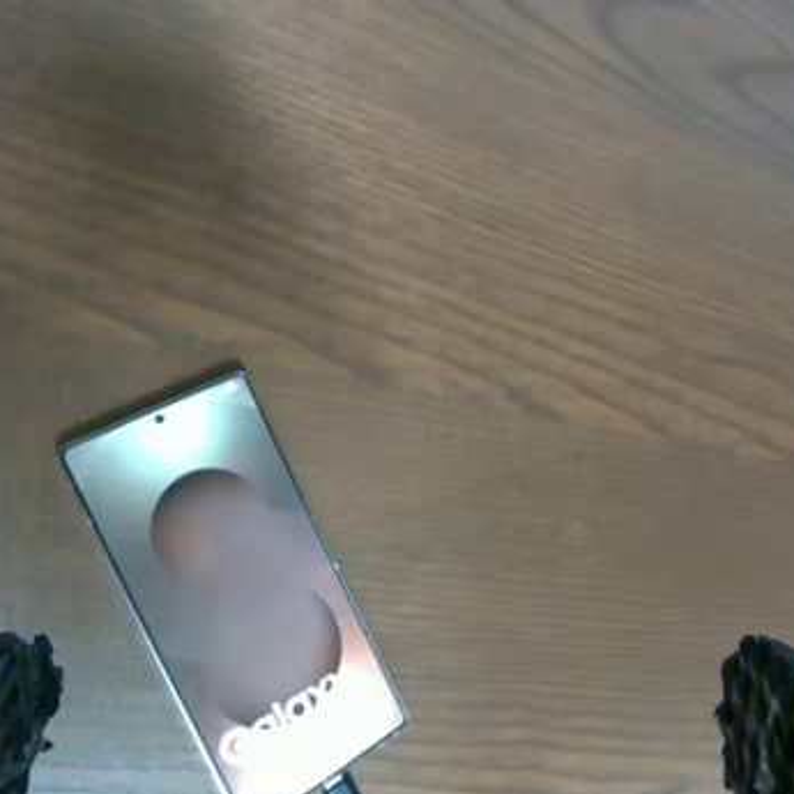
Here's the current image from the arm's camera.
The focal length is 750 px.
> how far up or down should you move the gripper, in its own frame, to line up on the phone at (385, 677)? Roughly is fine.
down by 7 in
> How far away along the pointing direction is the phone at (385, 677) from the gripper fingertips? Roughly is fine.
6 in
